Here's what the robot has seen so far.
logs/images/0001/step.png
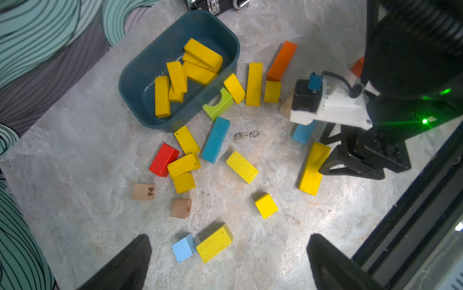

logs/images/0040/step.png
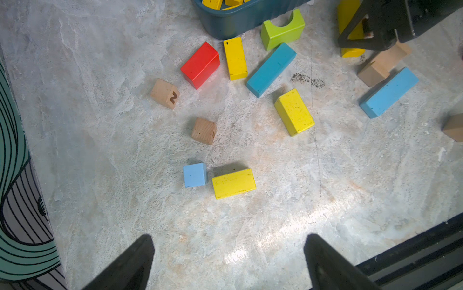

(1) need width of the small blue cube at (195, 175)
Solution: ~0.032 meters.
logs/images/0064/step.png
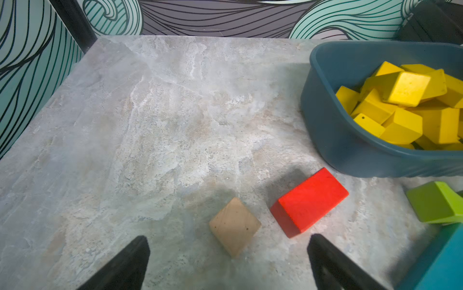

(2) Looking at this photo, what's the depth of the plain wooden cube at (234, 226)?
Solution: ~0.119 meters.
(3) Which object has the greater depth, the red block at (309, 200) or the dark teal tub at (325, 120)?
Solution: The dark teal tub.
